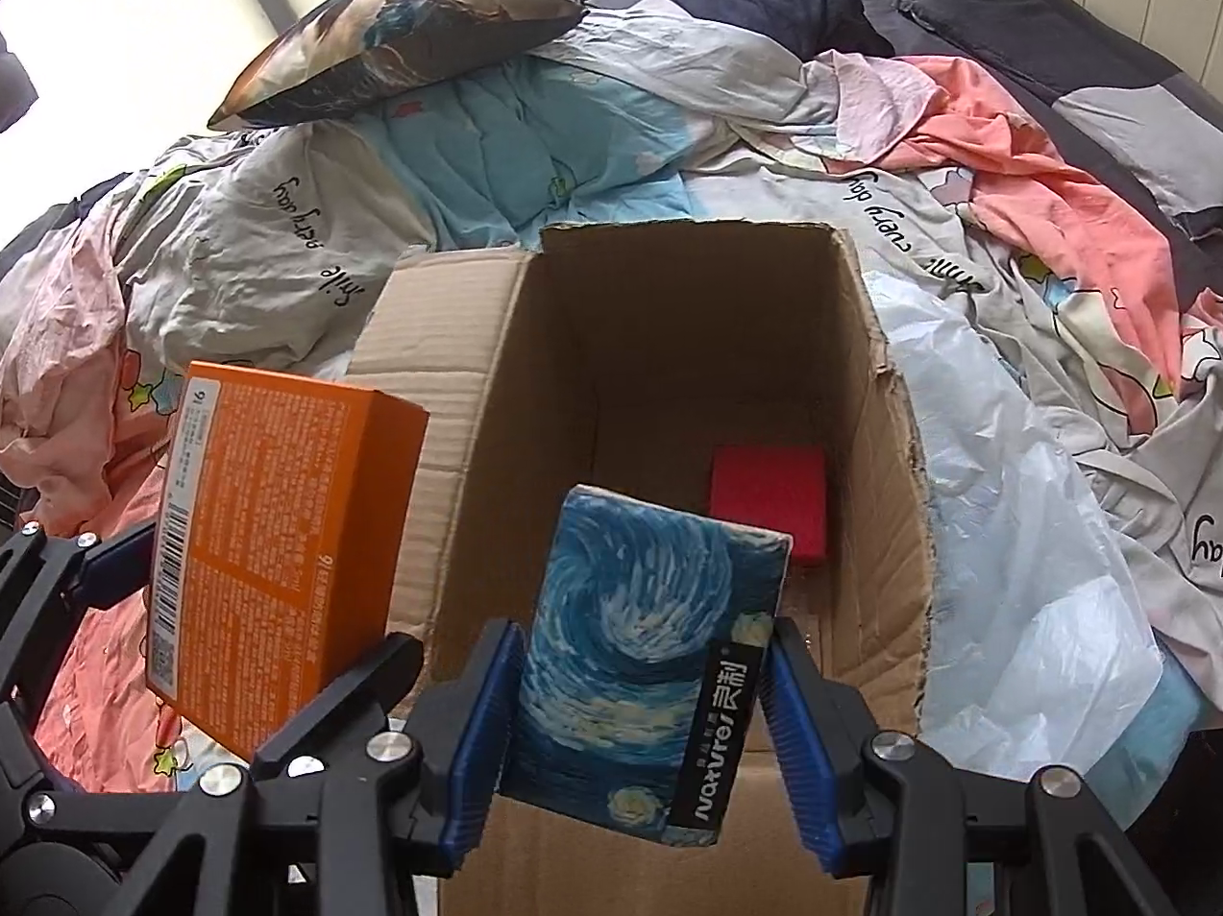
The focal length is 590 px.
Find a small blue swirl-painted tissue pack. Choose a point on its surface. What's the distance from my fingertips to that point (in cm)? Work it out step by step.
Where the fingertips would meet: at (644, 645), depth ~ 12.9 cm
Small blue swirl-painted tissue pack: at (656, 612), depth ~ 10.6 cm
Ahead = object depth - fingertip depth = 10.6 - 12.9 = -2.3 cm
Right of the fingertips ~ 0.2 cm
Down from the fingertips ~ -1.3 cm
Total distance = sqrt(ahead**2 + right**2 + down**2) = sqrt((-2.3)**2 + 0.2**2 + (-1.3)**2) = 2.6 cm
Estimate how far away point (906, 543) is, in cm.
20.2
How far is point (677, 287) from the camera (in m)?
0.317
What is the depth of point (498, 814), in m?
0.168
